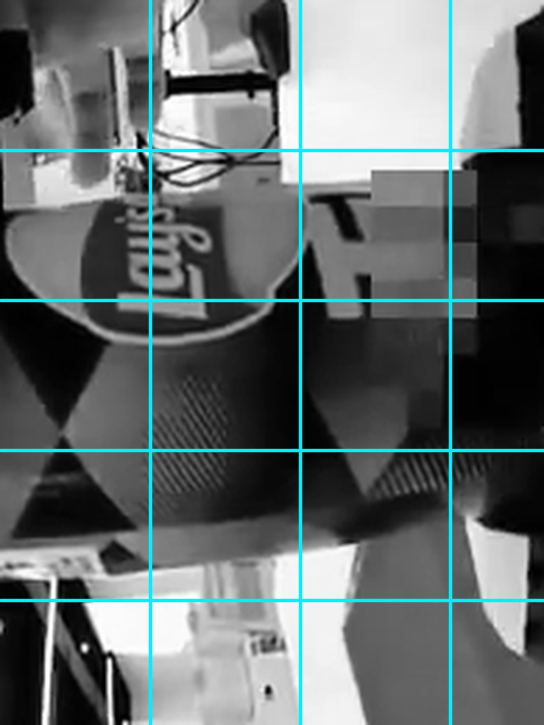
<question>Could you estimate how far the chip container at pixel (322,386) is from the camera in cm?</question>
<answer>7.5 cm</answer>
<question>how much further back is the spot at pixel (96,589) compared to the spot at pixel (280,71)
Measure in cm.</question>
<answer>436.5 cm</answer>
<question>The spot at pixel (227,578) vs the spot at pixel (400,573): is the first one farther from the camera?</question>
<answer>yes</answer>
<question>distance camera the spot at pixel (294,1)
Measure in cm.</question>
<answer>51.0 cm</answer>
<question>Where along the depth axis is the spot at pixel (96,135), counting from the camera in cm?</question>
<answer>20.9 cm</answer>
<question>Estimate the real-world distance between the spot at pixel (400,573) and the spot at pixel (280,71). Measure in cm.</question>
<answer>50.8 cm</answer>
